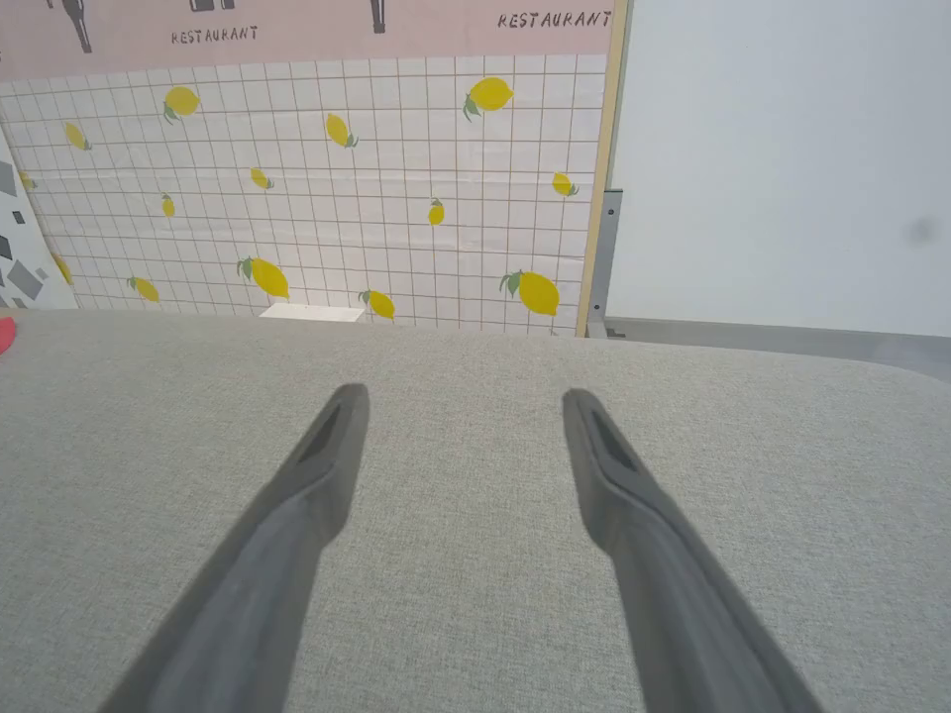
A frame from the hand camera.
1. Give me the range from the camera to the lemon-patterned tiled sheet @ [369, 184]. Report lengths in cm.
92.8 centimetres
2. I'm about to grab the lemon-patterned tiled sheet @ [369, 184]. How wide is it? Report lengths in cm.
46.4 centimetres
